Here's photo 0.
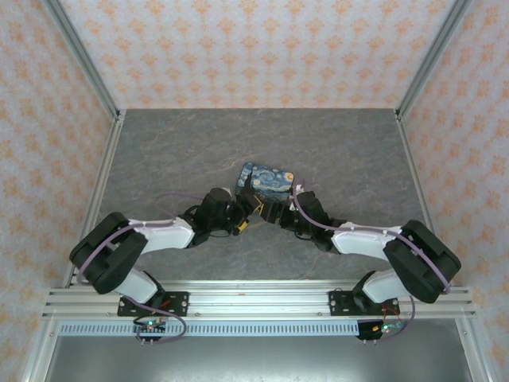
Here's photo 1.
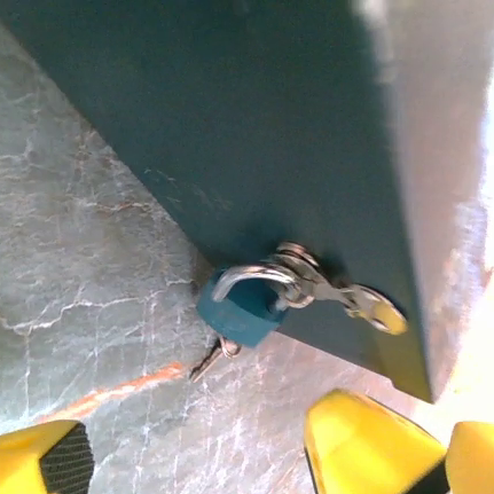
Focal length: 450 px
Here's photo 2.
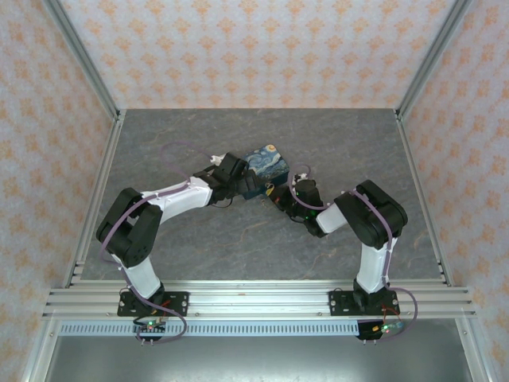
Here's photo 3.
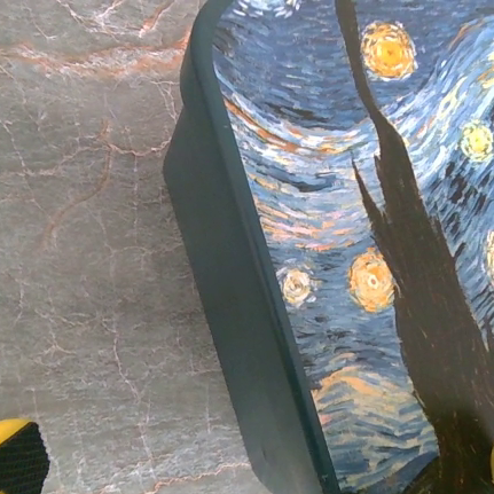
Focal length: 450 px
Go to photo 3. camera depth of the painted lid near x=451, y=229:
9 centimeters.
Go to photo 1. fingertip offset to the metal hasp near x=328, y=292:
Right: 1 centimeter, then up: 2 centimeters, then forward: 3 centimeters.
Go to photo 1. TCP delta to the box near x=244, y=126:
Left: 0 centimeters, then up: 6 centimeters, then forward: 0 centimeters.
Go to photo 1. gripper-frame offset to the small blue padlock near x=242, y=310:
Left: 1 centimeter, then up: 1 centimeter, then forward: 4 centimeters.
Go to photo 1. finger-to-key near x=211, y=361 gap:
8 centimeters.
